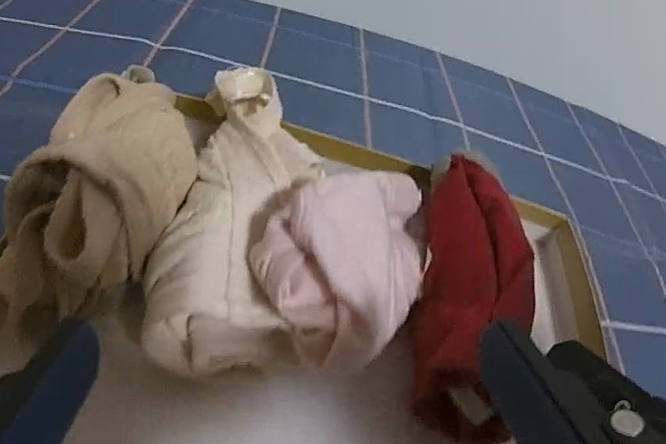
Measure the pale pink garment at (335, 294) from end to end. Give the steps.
True size ≈ 7.4 cm
Opposite edges: (334, 175), (336, 369)
Size in pixels = √((336 - 334)² + (369 - 175)²) = 194 px
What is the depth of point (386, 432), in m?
0.189
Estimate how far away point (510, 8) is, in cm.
45.3
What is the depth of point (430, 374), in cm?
17.1
